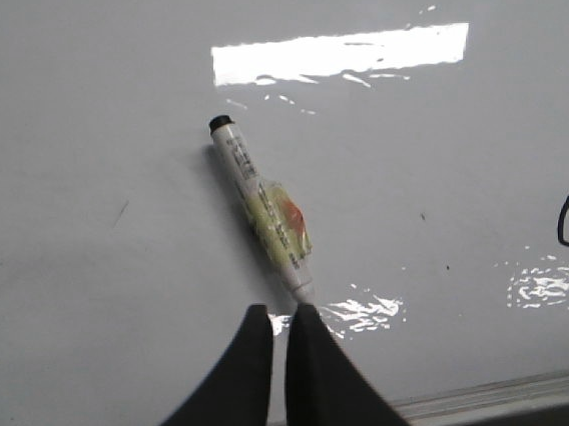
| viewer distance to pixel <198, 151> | 29.2 centimeters |
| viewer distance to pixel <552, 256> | 31.3 centimeters |
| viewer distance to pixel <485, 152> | 31.9 centimeters |
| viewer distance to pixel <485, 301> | 30.1 centimeters |
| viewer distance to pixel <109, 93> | 29.1 centimeters |
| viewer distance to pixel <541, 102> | 33.0 centimeters |
